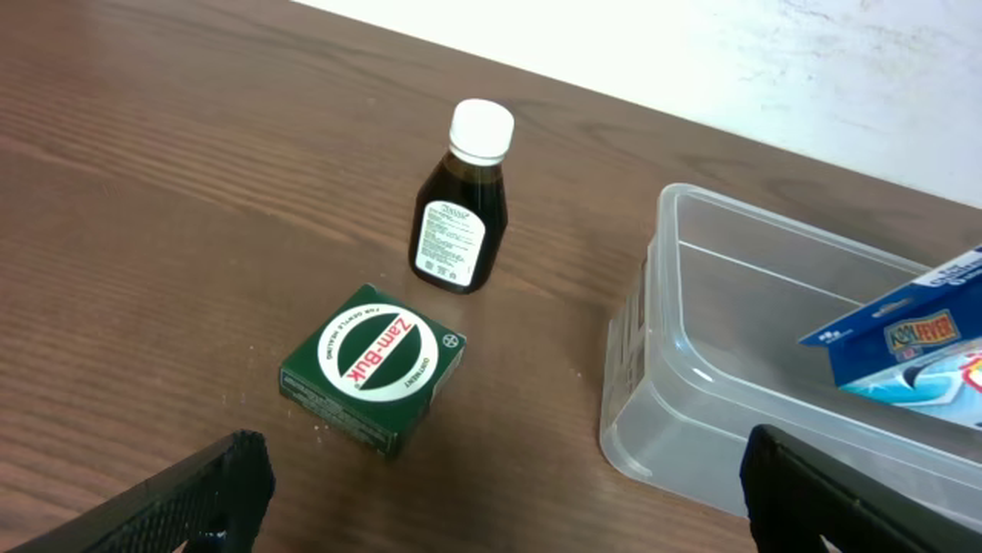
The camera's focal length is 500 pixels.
The side offset from the fingertips to the dark green Bayer box @ (365, 374) works out to 59 mm left.
Going by the hand-eye camera, the hand must shift toward the white cap @ (482, 125) up.
From the viewpoint of this photo, the white cap @ (482, 125) is 242 mm away.
Looking down the gripper's axis, the fingertips are behind the dark green Bayer box @ (365, 374) by 116 mm.
